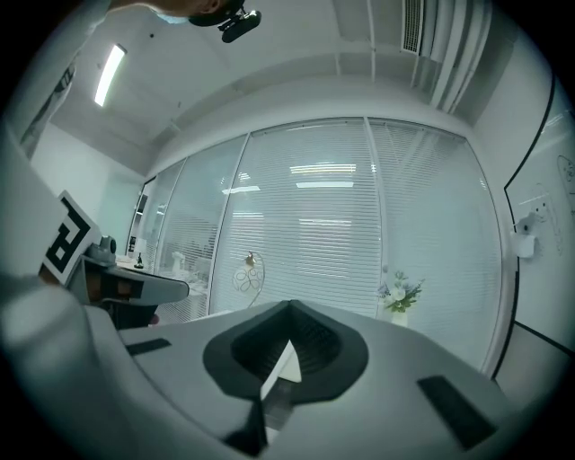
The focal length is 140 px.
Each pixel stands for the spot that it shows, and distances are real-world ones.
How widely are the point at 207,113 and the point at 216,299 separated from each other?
292.2 cm

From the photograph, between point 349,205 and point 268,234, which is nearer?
point 349,205

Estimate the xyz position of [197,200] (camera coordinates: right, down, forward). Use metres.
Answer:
(-0.900, -0.288, 1.173)

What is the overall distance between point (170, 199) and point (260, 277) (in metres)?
1.71

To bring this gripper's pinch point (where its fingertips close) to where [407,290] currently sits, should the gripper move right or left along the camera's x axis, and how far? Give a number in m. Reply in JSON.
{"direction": "right", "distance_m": 0.419}

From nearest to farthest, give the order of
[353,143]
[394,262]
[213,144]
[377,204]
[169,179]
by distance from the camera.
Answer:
[394,262] → [377,204] → [353,143] → [213,144] → [169,179]

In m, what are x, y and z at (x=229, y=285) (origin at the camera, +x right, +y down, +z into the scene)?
(-0.409, 0.381, 0.857)

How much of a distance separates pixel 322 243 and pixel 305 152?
683 millimetres

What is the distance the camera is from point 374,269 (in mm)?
629

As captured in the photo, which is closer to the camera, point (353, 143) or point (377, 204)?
point (377, 204)

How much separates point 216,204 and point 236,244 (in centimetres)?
44.0

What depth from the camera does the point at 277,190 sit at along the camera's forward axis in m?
0.92

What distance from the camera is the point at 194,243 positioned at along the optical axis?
1.05 metres

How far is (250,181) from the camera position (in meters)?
1.01

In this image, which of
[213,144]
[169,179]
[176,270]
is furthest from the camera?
[169,179]

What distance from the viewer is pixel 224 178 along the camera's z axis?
1117 millimetres

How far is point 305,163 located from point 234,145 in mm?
828

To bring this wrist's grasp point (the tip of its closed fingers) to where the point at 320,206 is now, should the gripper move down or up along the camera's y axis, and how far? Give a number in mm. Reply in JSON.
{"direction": "up", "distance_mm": 197}

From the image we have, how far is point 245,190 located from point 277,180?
0.865 ft

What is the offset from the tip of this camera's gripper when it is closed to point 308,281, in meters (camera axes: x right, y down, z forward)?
(0.116, 0.232, 0.611)

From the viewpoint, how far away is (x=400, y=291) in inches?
14.72

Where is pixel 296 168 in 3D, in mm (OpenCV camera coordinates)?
(51, -439, 918)

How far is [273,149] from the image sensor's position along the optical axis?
1.03 m

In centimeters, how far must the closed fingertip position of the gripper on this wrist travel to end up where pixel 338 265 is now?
66.0

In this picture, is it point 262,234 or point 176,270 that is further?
point 176,270

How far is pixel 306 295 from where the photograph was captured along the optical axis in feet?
2.30

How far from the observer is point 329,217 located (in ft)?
2.52
